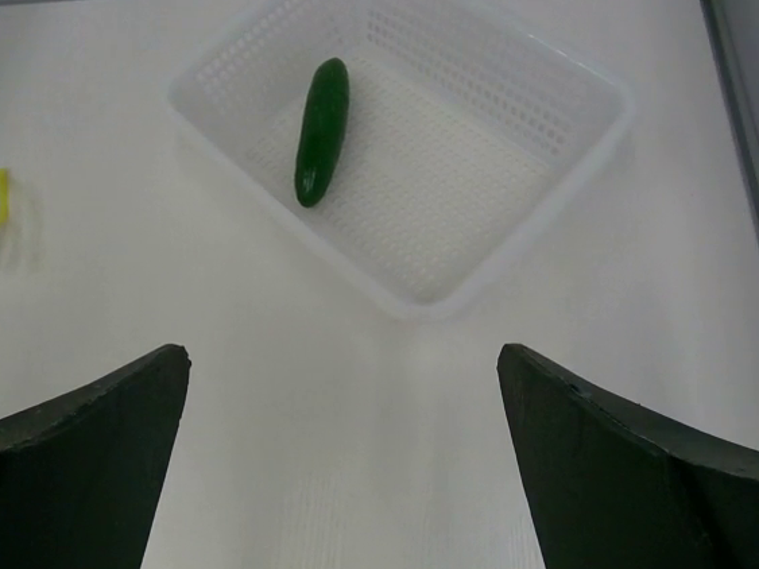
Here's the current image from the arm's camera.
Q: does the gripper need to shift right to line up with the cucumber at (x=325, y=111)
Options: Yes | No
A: No
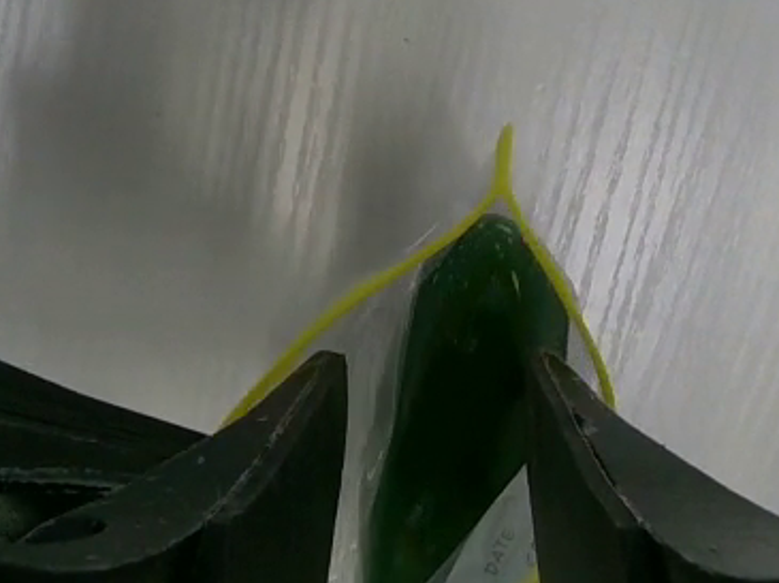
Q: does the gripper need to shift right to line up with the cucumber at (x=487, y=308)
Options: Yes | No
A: Yes
